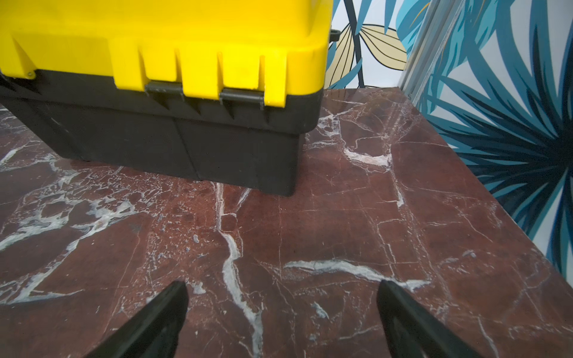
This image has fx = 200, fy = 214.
Which of these is closer to the viewer: the spot at [319, 330] or the spot at [180, 251]? -> The spot at [319, 330]
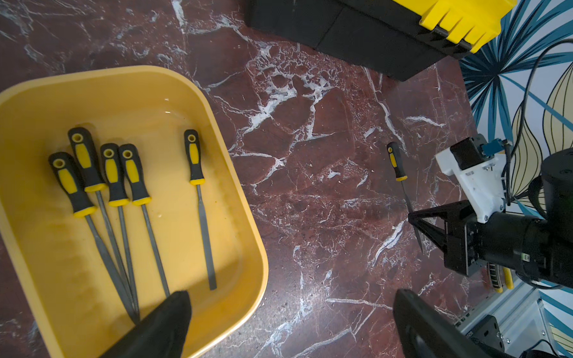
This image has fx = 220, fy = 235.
Which of these is closer to the viewer: the spot at [379, 329] or the spot at [205, 281]? -> The spot at [205, 281]
